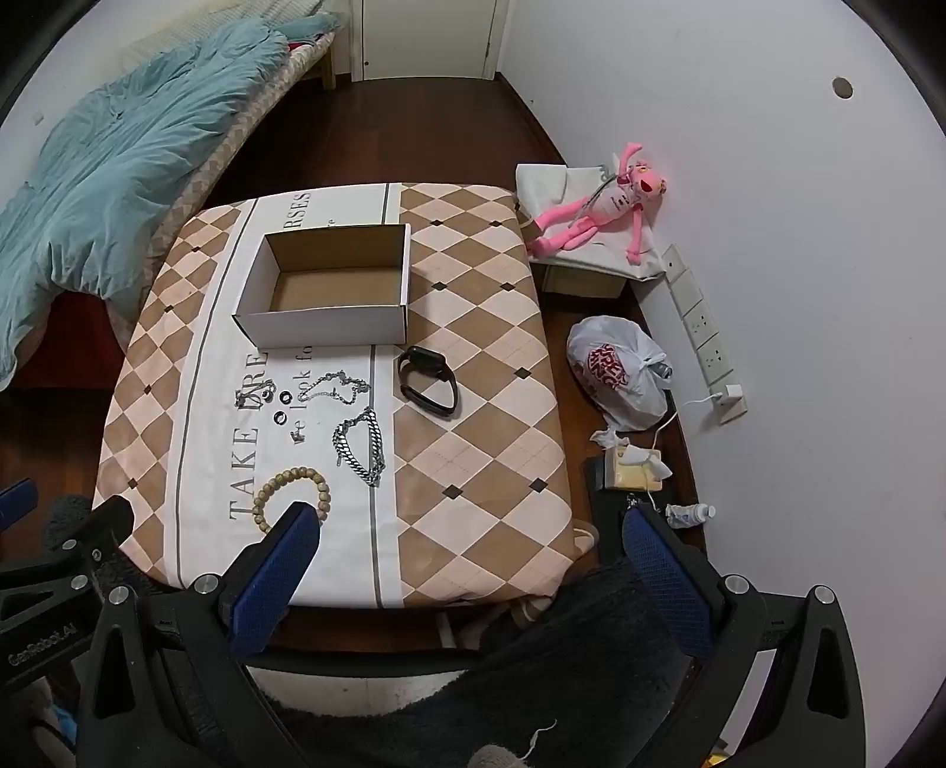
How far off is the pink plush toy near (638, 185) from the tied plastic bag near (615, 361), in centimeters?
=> Around 44.3cm
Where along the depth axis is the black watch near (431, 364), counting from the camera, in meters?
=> Around 0.360m
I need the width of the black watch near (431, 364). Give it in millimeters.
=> Around 65mm
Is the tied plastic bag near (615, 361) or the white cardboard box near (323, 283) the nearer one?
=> The white cardboard box
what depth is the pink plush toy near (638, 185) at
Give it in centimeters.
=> Around 68.9cm
